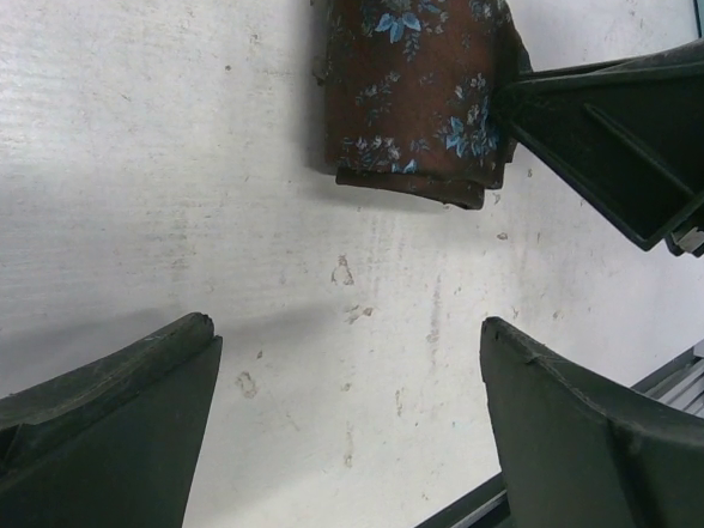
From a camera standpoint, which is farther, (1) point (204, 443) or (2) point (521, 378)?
(1) point (204, 443)

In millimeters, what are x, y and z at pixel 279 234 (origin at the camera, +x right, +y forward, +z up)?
(-27, 195, 11)

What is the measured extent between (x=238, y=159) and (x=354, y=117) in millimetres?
43

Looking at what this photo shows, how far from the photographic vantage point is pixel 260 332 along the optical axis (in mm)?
196

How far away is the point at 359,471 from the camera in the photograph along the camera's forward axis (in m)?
0.24

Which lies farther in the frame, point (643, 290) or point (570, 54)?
point (643, 290)

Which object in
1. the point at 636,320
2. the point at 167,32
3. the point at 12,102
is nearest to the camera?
the point at 12,102

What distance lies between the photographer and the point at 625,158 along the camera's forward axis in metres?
0.18

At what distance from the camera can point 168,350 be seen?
0.372ft

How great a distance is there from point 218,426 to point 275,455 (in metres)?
0.03

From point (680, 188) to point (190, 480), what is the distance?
18.2 cm

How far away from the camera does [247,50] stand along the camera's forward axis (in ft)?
0.58

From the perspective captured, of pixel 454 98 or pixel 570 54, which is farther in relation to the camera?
pixel 570 54

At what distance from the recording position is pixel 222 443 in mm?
191

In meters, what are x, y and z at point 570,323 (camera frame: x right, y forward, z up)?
(0.161, 0.377, -0.044)

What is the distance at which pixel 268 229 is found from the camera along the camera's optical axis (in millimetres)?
192

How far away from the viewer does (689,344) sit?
61.1 cm

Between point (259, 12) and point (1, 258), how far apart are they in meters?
0.11

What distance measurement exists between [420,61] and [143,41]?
3.27 inches

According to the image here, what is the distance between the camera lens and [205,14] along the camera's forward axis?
0.17 m

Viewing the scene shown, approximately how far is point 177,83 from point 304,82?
0.05 meters

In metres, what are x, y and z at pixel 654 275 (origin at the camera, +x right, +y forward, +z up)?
(0.291, 0.488, -0.011)

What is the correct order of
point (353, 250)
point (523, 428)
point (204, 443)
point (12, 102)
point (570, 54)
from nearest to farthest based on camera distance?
point (523, 428), point (12, 102), point (204, 443), point (353, 250), point (570, 54)
